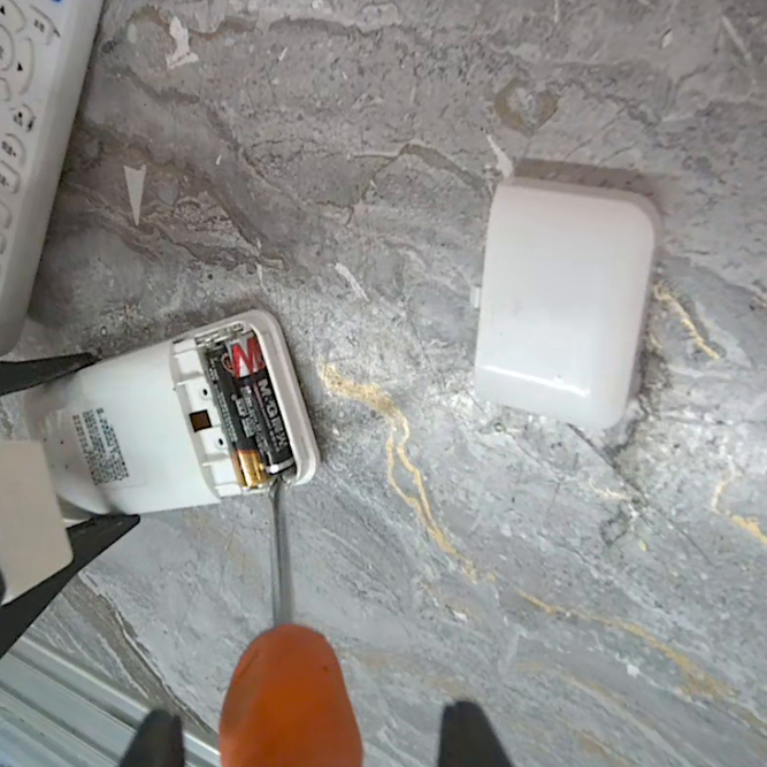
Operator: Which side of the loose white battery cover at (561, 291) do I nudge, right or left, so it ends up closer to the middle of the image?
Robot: right
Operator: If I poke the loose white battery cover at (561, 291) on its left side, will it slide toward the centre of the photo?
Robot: no
